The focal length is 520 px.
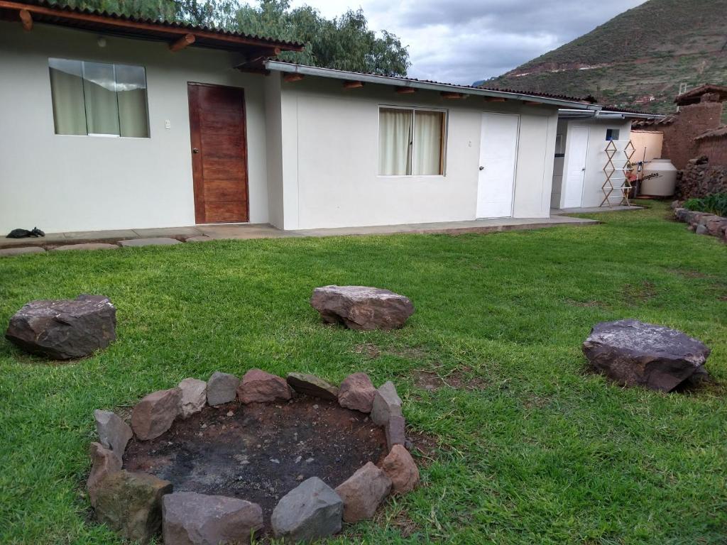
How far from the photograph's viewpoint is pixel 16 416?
2512 mm

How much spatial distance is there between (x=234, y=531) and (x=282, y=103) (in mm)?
7238

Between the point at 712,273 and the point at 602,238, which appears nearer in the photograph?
the point at 712,273

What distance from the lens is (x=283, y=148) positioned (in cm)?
818

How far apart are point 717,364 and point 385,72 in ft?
77.3

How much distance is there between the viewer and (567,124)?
1367 centimetres

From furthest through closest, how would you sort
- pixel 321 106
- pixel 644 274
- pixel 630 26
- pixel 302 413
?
pixel 630 26 → pixel 321 106 → pixel 644 274 → pixel 302 413

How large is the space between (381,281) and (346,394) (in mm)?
2599

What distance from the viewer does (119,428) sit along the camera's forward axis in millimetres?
2359

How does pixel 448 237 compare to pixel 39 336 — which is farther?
pixel 448 237

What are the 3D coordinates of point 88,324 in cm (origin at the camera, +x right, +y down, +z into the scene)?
(-174, 33, 328)

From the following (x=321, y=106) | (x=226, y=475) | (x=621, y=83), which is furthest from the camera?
(x=621, y=83)

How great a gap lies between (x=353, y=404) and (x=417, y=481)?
0.64m

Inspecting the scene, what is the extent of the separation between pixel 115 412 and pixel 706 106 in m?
18.4

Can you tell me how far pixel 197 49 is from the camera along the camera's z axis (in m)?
8.06

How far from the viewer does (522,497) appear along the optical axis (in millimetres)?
2068

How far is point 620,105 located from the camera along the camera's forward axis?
2695 cm

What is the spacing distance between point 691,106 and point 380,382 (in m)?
17.4

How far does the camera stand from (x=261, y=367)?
316 centimetres

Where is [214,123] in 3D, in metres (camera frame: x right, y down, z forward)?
(-2.43, -2.43, 8.41)

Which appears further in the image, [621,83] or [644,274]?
[621,83]

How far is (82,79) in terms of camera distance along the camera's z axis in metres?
7.41

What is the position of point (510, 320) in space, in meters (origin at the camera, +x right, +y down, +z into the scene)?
(1.20, 0.39, 4.23)
